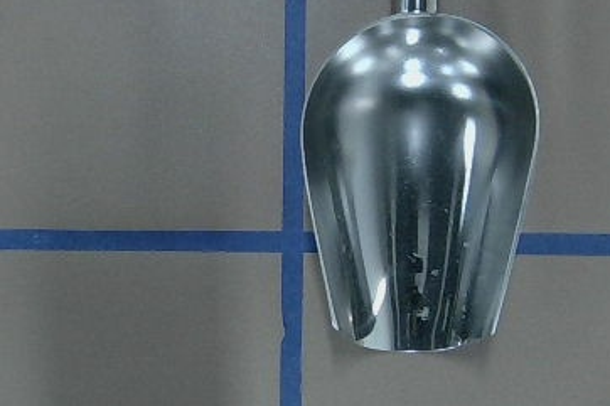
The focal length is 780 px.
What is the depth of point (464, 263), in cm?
32.5
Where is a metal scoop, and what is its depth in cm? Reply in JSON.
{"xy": [422, 106], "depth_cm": 31.4}
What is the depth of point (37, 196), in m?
0.378
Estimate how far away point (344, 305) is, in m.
0.339
